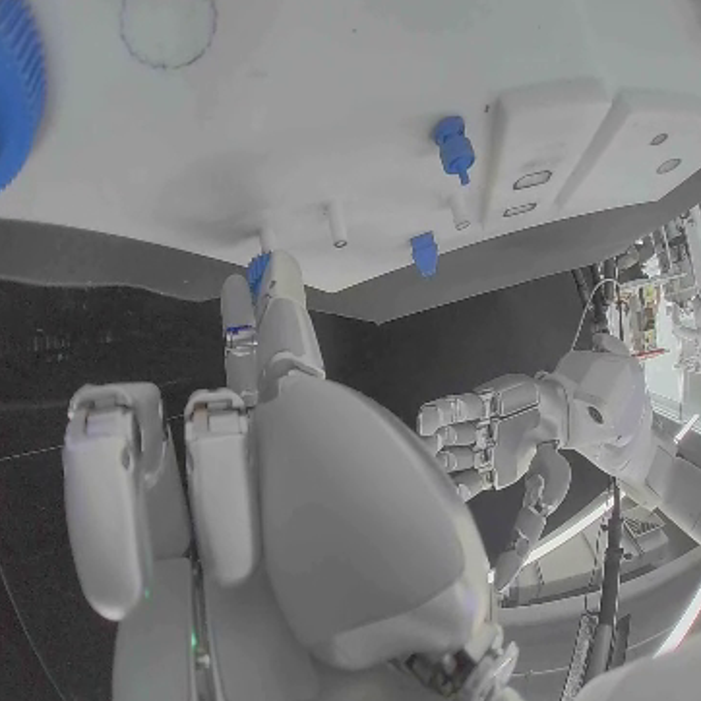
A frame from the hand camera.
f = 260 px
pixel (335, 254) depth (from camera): 19.8 centimeters.
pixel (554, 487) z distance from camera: 17.8 centimeters.
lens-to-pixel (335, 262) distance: 21.3 centimeters.
